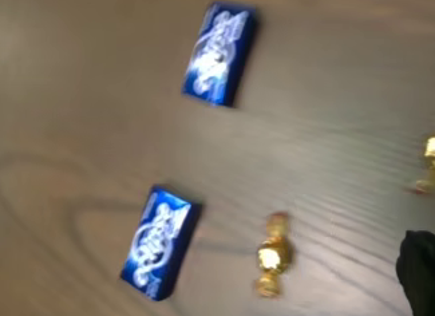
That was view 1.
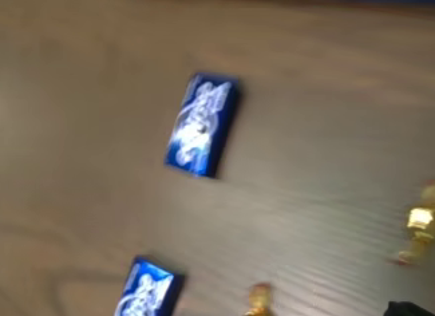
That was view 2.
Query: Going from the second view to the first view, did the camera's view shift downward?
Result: Yes
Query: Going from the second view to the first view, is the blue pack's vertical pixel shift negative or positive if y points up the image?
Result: Positive
